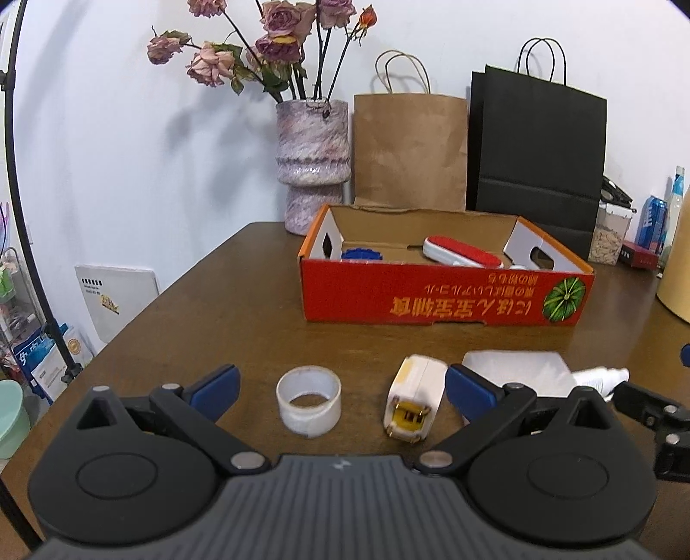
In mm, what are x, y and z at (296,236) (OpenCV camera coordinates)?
(-84, -92, 569)

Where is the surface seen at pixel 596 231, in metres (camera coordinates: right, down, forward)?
(0.488, -0.108, 0.472)

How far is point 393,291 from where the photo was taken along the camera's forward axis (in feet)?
0.986

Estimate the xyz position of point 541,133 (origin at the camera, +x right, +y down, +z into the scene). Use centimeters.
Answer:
(33.2, -25.7, 41.8)

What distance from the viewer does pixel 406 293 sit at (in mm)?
301

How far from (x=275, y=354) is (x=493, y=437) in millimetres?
236

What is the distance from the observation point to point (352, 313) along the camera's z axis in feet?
1.039

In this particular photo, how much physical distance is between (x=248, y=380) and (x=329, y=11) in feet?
1.514

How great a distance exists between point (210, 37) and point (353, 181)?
1.539 ft

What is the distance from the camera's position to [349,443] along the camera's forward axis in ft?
0.646

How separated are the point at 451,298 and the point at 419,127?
346mm

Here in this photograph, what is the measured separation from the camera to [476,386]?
0.350 feet

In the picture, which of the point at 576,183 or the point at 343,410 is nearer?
the point at 343,410

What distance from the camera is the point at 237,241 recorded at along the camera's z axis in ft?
1.798

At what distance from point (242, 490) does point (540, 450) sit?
0.063 m

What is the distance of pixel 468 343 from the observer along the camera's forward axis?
0.294 metres

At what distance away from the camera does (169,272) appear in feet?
2.599

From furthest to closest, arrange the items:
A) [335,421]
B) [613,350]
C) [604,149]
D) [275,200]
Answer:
[275,200] → [604,149] → [613,350] → [335,421]

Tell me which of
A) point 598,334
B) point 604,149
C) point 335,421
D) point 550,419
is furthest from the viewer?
point 604,149

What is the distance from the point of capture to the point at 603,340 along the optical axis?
0.283 m

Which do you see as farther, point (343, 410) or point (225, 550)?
point (343, 410)

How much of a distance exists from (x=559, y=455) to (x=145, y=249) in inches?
37.16

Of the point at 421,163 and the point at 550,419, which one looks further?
the point at 421,163
